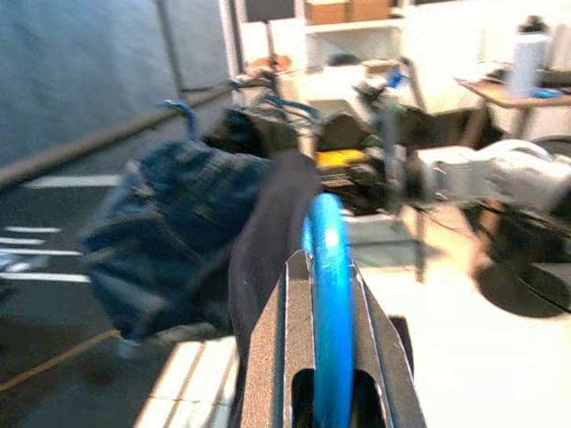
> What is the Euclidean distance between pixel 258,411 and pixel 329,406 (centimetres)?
1.3 cm
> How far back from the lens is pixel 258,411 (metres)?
0.064 m
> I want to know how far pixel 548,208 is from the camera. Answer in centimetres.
33.9 cm
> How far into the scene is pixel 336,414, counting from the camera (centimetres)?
6.4 cm
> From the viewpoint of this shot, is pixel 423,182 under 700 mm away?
yes
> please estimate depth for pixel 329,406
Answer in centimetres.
6.4 cm
